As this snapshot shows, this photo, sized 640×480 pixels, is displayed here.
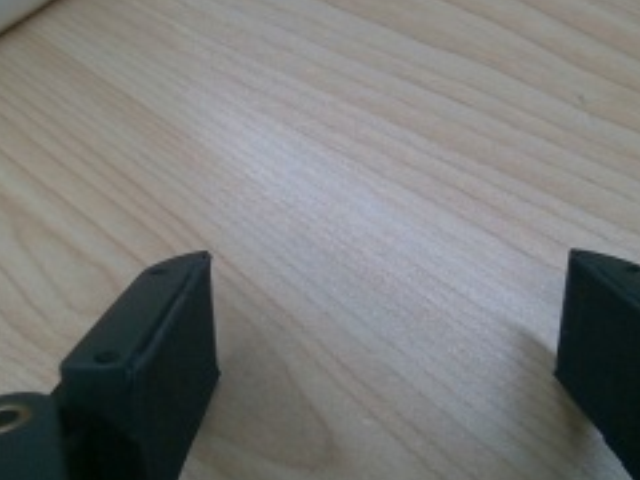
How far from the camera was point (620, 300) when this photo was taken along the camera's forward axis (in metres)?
0.07

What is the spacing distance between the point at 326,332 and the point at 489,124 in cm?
6.5

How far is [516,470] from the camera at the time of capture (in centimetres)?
9.6

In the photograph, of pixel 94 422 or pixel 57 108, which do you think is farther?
pixel 57 108

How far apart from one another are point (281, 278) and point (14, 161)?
6.9 cm

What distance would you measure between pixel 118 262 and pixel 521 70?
0.11 meters

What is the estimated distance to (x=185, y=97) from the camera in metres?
0.14

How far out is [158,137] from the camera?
13.6cm

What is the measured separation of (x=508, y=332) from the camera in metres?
0.11

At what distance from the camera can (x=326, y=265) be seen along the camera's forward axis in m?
0.12

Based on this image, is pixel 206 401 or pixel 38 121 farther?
pixel 38 121

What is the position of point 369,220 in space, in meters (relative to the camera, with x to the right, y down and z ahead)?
(0.011, -0.004, 0.123)

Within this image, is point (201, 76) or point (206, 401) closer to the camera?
point (206, 401)

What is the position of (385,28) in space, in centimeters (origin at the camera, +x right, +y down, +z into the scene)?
(1.8, -5.7, 15.5)

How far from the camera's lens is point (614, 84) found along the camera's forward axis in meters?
0.14

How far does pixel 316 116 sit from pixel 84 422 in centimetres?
9.5

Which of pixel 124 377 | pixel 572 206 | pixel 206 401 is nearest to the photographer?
pixel 124 377

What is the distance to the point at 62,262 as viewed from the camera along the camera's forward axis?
0.392 feet

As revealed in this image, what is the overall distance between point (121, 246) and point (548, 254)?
0.09 metres

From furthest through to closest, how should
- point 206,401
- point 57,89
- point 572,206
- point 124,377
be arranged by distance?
1. point 57,89
2. point 572,206
3. point 206,401
4. point 124,377

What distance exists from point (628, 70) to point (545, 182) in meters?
0.04

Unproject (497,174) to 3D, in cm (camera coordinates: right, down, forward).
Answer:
(4.0, -1.5, 12.8)

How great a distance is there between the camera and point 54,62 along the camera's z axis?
0.15 metres
